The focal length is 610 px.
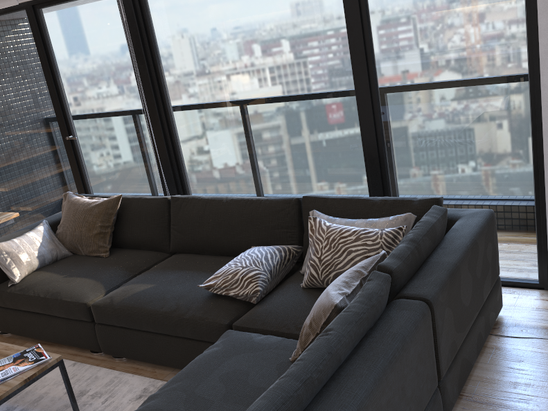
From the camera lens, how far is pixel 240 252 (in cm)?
356

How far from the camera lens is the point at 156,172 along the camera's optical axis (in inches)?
182

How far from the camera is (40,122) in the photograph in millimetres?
5111

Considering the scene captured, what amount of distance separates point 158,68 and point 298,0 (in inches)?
46.9

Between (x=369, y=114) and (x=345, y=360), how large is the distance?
1880 millimetres

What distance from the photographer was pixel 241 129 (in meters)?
4.07

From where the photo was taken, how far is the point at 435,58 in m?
3.23

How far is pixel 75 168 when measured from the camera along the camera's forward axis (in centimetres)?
505

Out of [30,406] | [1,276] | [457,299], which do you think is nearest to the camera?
[457,299]

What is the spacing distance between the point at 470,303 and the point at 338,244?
641mm

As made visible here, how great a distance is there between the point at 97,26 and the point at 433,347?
11.1ft

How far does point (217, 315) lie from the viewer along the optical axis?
2.93 metres

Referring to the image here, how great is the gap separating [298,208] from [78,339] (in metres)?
1.47

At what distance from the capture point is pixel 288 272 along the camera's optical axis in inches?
130

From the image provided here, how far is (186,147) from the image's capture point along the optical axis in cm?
438

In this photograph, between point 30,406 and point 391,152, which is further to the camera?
point 391,152

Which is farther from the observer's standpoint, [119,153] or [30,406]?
[119,153]

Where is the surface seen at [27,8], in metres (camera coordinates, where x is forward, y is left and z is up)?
(4.71, 1.85, 1.48)

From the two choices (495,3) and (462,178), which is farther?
(462,178)

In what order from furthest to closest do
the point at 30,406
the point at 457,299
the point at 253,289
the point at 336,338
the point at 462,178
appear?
the point at 462,178
the point at 30,406
the point at 253,289
the point at 457,299
the point at 336,338

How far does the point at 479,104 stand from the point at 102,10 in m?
2.69

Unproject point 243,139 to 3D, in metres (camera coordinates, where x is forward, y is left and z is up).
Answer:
(4.09, 0.20, 0.44)

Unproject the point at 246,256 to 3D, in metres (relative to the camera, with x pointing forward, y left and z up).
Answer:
(3.17, 0.14, -0.26)
